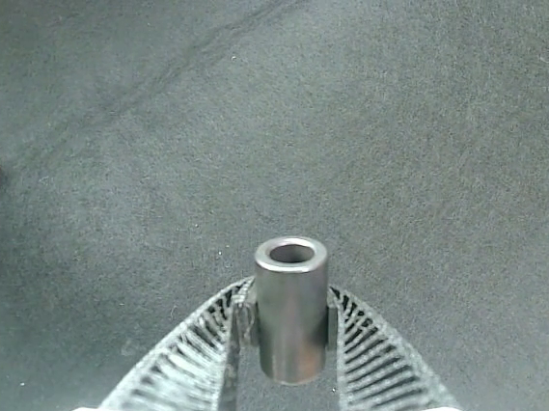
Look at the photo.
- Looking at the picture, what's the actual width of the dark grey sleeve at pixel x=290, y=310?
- 0.020 meters
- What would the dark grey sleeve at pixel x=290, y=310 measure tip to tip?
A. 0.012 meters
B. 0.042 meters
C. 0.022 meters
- B. 0.042 meters
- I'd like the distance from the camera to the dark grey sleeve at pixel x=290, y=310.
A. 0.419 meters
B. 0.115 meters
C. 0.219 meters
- B. 0.115 meters
